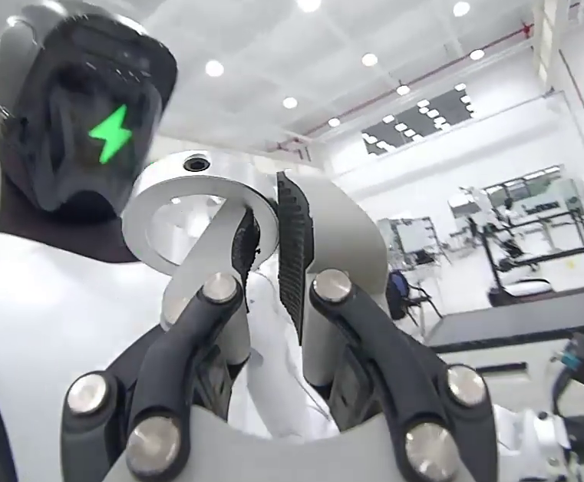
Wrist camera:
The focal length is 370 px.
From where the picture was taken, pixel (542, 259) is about 500.5 cm away.
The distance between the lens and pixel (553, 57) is 572.1 cm.
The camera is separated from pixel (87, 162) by 37.5 cm.
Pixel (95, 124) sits 36.5 cm from the camera.
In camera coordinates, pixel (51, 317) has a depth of 28.8 cm.
